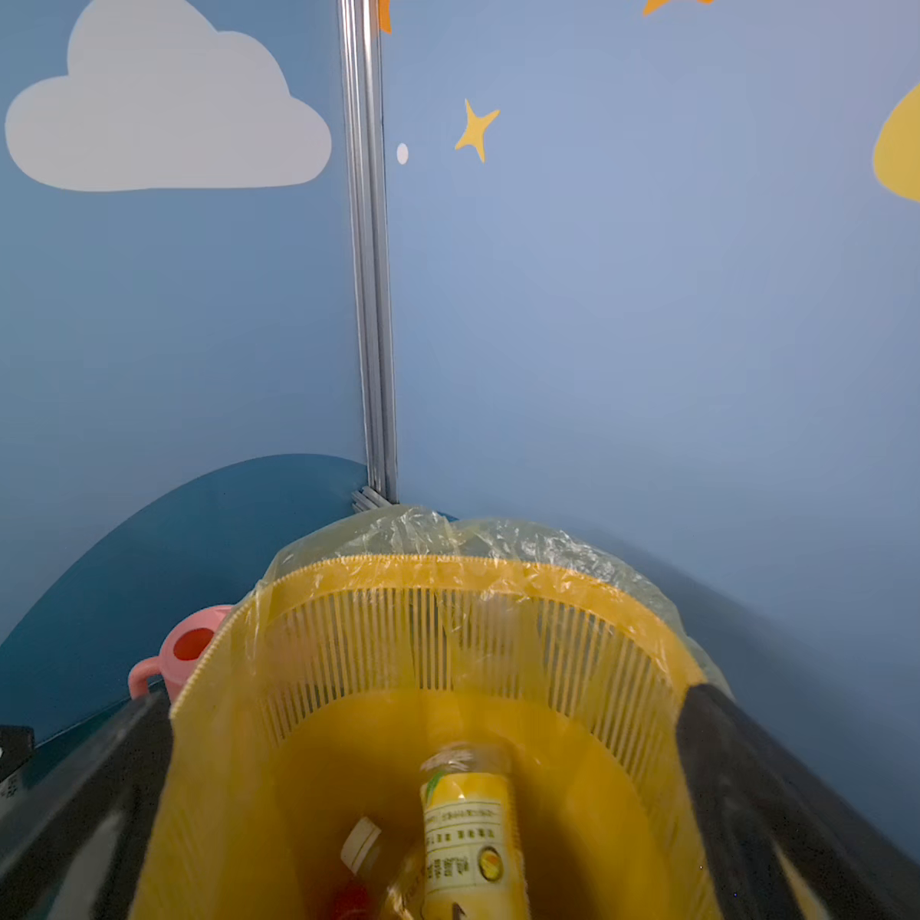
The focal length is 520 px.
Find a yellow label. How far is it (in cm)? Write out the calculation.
Position in the image: (471, 835)
Endpoints: (425, 846), (519, 846)
Apparent size = 519 - 425 = 94 px
Actual size ≈ 5.5 cm
Distance from the camera = focal length · actual size / apparent size = 520 · 5.5 / 94 = 30.4 cm
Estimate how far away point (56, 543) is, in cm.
53.3
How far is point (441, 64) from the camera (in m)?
0.50
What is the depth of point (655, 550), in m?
0.46
